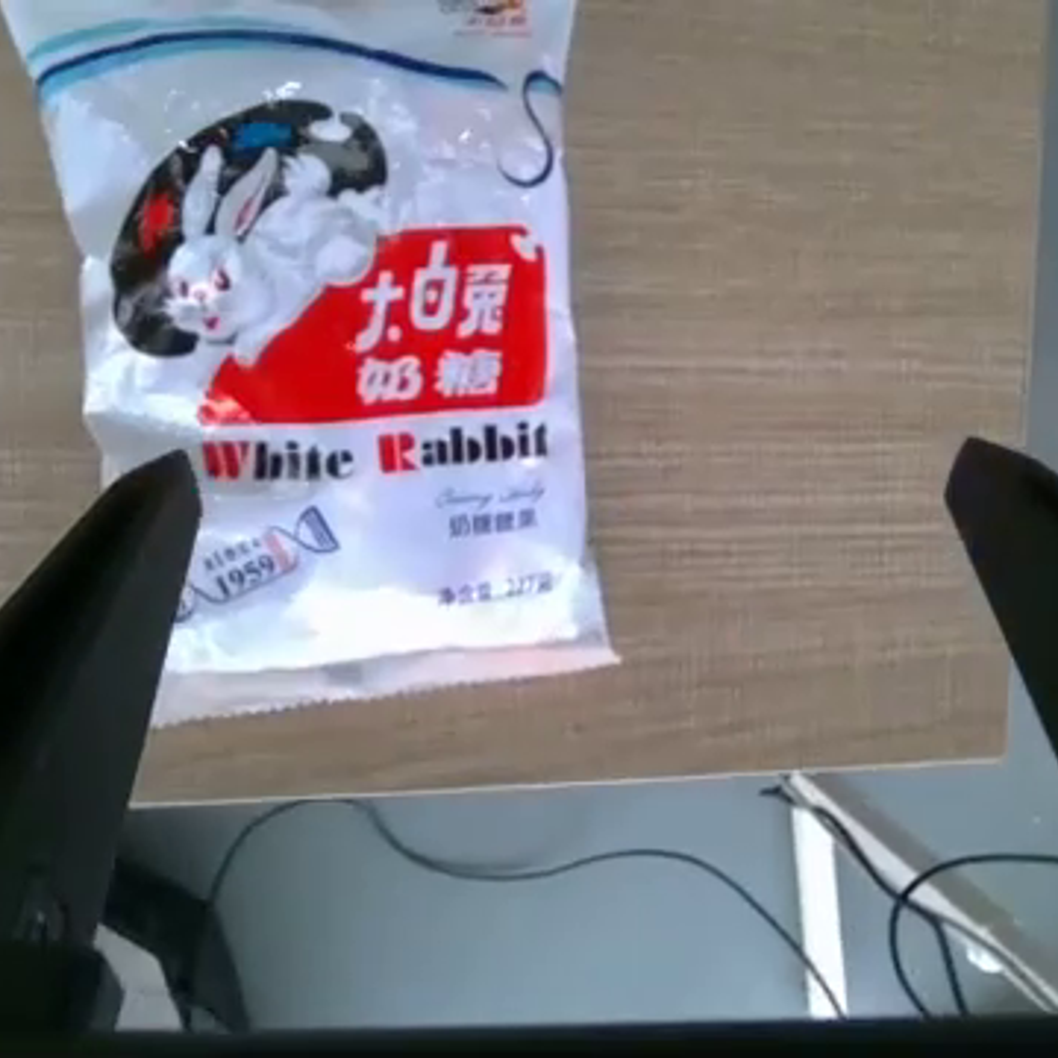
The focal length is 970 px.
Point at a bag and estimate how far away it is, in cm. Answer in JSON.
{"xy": [310, 145], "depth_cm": 22.9}
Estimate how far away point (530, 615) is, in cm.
26.7
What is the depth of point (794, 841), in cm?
108.5
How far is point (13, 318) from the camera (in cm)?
26.1
